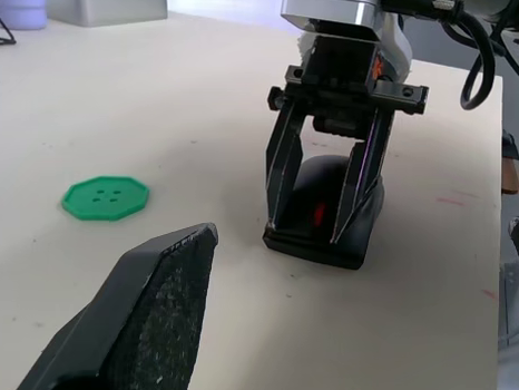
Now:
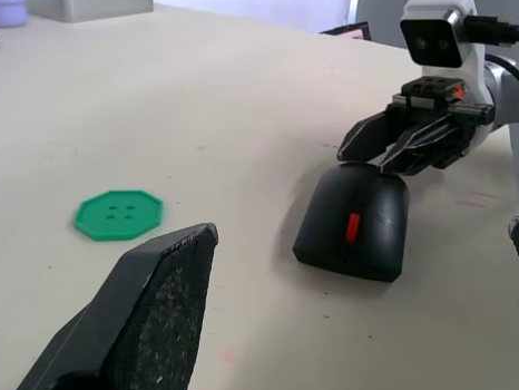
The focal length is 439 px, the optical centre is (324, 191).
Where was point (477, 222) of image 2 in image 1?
[454, 219]
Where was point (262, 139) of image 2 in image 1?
[253, 136]
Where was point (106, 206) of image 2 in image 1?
[94, 190]
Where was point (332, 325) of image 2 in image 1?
[292, 305]
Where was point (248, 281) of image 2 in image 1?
[218, 262]
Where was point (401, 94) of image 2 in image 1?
moved
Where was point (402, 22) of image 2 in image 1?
moved
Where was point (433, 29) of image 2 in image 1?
moved
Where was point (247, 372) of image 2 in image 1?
[203, 341]
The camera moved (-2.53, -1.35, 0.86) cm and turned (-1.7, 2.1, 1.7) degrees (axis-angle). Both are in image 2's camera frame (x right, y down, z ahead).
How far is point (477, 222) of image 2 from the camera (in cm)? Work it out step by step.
In image 1: (454, 219)
Lens distortion: small
With the camera's turn undone = (454, 219) rotated by (1.7, -2.1, -1.7) degrees = (437, 202)
Disparity in x = 437 − 477 = -40 px
Pixels from centre = 437 − 324 = 113 px
Depth = (focal length × move right − pixels from centre × move ahead) ÷ disparity = (439 × (-2.53) − 113 × 0.86) ÷ (-40) = (-1110.67 − 97.18) ÷ (-40) = -1207.85 ÷ (-40) = 30.2 cm
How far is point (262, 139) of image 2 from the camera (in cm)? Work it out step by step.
In image 1: (253, 136)
Lens distortion: small
With the camera's turn undone = (253, 136) rotated by (1.7, -2.1, -1.7) degrees = (234, 125)
Disparity in x = 234 − 262 = -28 px
Pixels from centre = 234 − 324 = -90 px
Depth = (focal length × move right − pixels from centre × move ahead) ÷ disparity = (439 × (-2.53) − (-90) × 0.86) ÷ (-28) = (-1110.67 − (-77.4)) ÷ (-28) = -1033.27 ÷ (-28) = 36.9 cm
